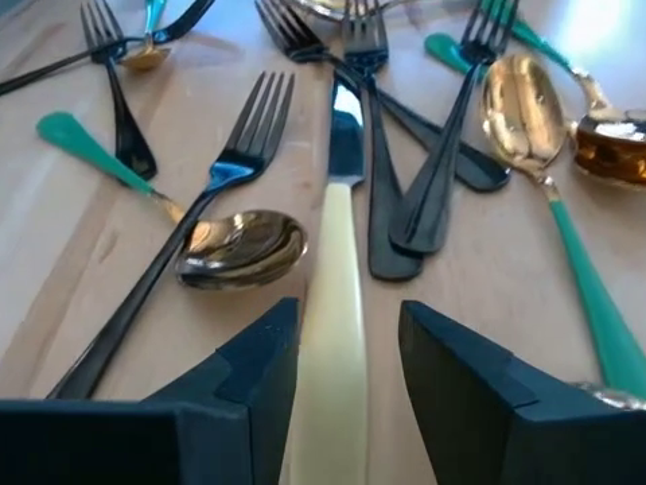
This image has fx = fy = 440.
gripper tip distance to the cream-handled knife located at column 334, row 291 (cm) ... 3.5
